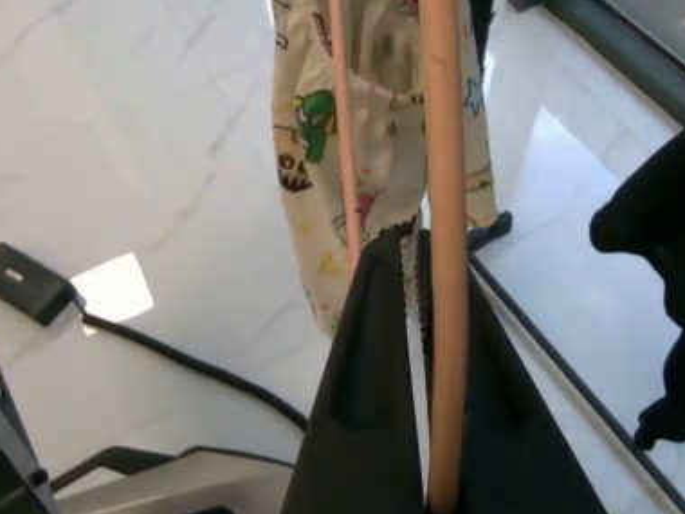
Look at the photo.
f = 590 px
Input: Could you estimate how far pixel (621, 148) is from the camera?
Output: About 1.38 m from the camera.
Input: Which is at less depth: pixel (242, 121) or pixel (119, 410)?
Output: That's pixel (119, 410).
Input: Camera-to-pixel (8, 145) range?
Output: Approximately 1.50 m.
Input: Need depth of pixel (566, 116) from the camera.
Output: Roughly 1.46 m from the viewpoint.
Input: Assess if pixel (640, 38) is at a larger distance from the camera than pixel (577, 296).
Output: yes
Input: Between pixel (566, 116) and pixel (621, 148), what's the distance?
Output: Around 0.16 m.
